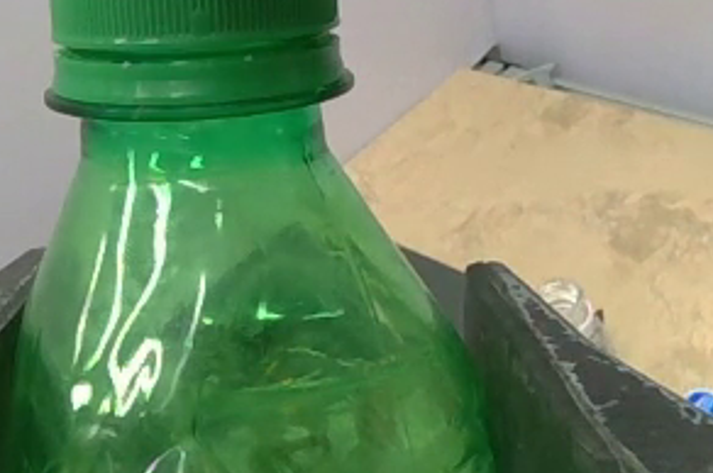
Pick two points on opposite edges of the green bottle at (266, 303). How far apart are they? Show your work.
Physical size ≈ 4.2 cm
Edge pixels: (30, 303), (430, 303)
Size in the image = 430 - 30 = 400 px
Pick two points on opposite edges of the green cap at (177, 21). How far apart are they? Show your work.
Physical size ≈ 2.9 cm
Edge pixels: (53, 28), (336, 14)
Size in the image = √((336 - 53)² + (28 - 14)²) = 283 px
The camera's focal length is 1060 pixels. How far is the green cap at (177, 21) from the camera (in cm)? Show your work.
Distance from the camera = focal length × physical size / size in the image = 1060 × 2.9 / 283 = 10.9 cm
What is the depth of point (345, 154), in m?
1.03
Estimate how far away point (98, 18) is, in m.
0.10
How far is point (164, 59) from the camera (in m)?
0.10
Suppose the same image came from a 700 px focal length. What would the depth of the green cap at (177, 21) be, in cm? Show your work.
Distance from the camera = focal length × physical size / size in the image = 700 × 2.9 / 283 = 7.2 cm
